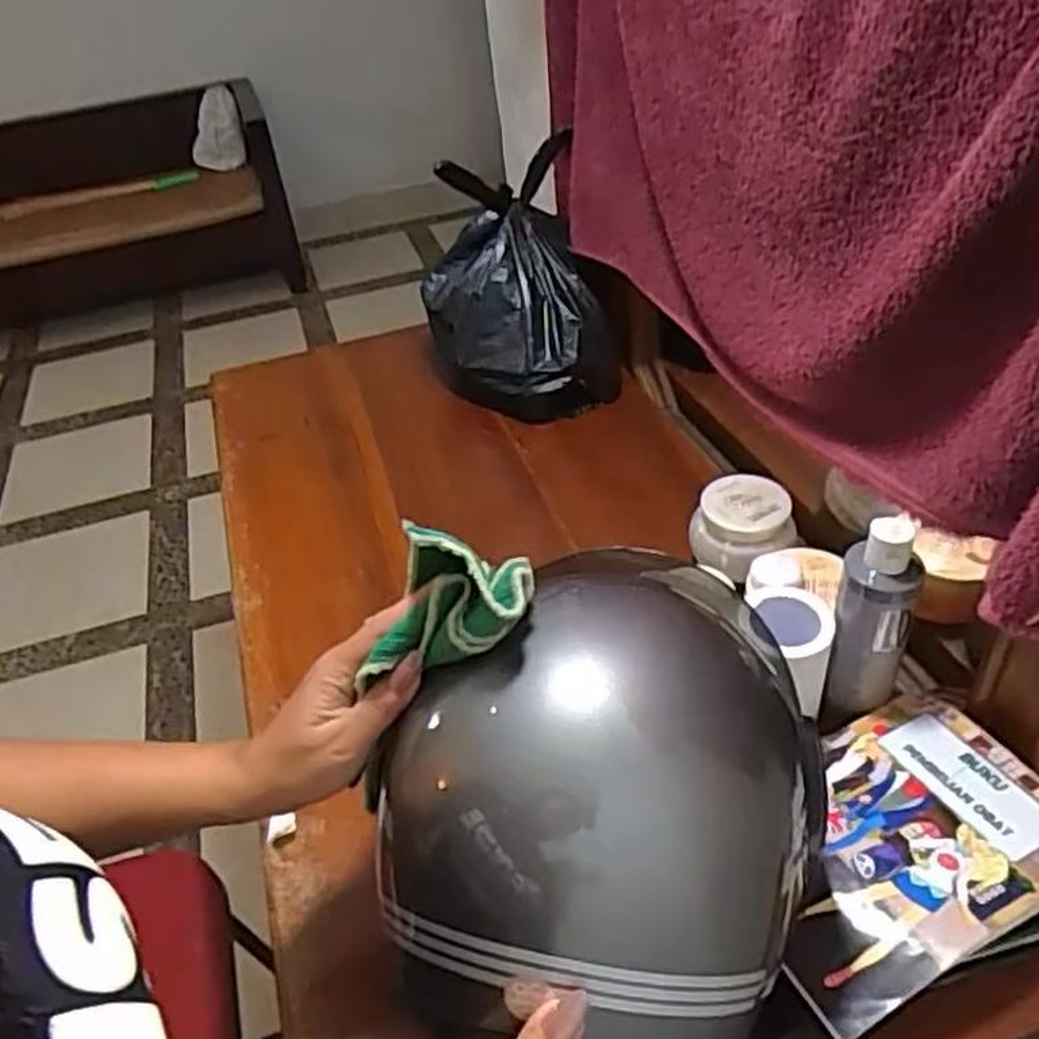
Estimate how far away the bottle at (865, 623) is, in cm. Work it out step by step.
Endpoints: (884, 517), (847, 722)
True span ≈ 14.3 cm
Apparent span = √((884 − 847)² + (722 − 517)²) = 208 px
Focal length ≈ 880 px
Depth = focal length × true span ÷ apparent span = 880 × 14.3 ÷ 208 = 60.5 cm
